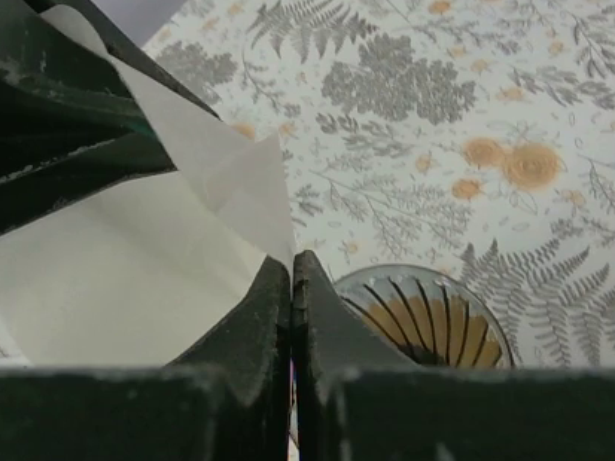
[INFO] the spot at x=515, y=107 range from camera: 51 centimetres
[INFO] 3D distance between the spot at x=440, y=86 and the spot at x=515, y=107: 7 centimetres
[INFO] depth offset the spot at x=440, y=86 relative to the spot at x=468, y=277: 9 centimetres
[INFO] the spot at x=216, y=308 distance to camera: 19 centimetres
[INFO] the spot at x=569, y=278 → the spot at x=468, y=277 length: 7 centimetres
[INFO] the spot at x=612, y=176 depth (from camera): 46 centimetres
